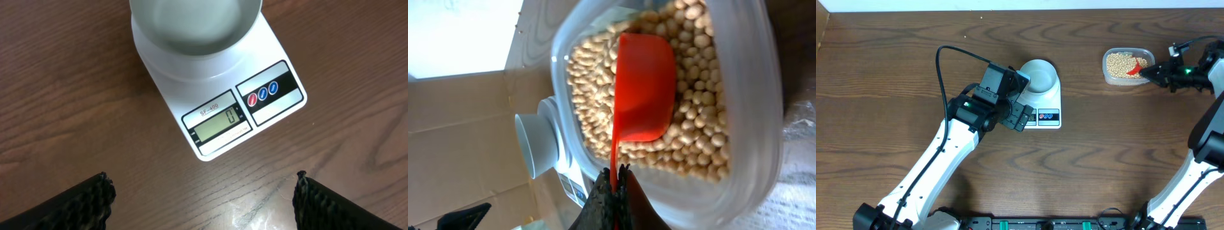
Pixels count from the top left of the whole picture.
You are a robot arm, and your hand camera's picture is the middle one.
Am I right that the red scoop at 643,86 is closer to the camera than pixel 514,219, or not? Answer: Yes
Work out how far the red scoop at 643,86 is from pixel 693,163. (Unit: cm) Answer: 4.8 cm
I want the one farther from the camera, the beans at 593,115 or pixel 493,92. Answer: Pixel 493,92
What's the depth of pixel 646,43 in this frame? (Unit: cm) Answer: 10.4 cm
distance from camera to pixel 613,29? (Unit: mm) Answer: 127 mm
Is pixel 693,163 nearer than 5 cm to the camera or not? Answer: No
